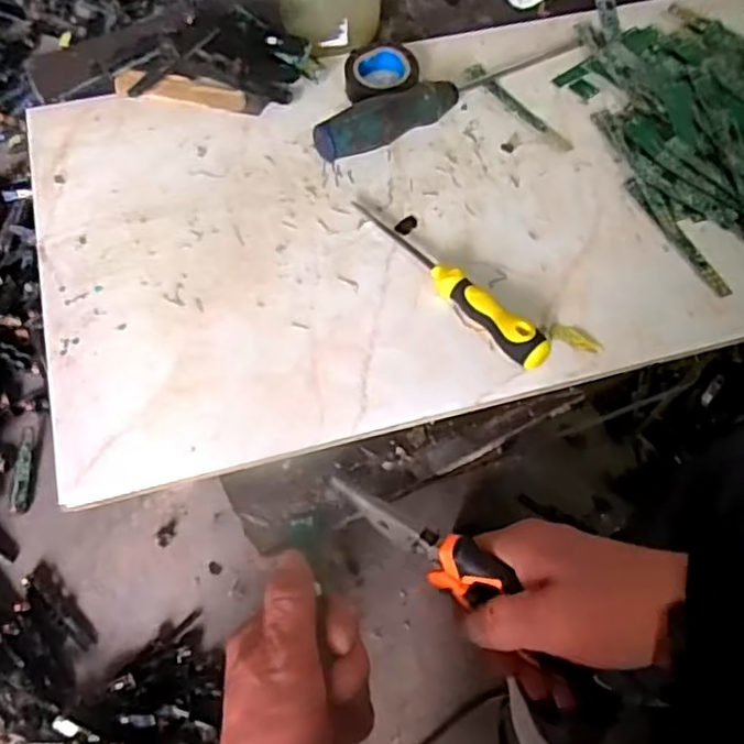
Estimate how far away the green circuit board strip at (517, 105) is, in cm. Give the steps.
Edges: (467, 68), (572, 147)
Real size across the line of sight ≈ 9.3 cm
Size in pixels = √((572 − 467)² + (147 − 68)²) = 131 px
Focal length ≈ 720 px
Depth = focal length × real size ÷ size in pixels = 720 × 9.3 ÷ 131 = 51.1 cm
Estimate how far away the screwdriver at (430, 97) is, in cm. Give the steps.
Edges: (314, 146), (580, 45)
Real size across the line of sight ≈ 19.5 cm
Size in pixels = √((580 − 314)² + (146 − 45)²) = 285 px
Depth = focal length × real size ÷ size in pixels = 720 × 19.5 ÷ 285 = 49.3 cm
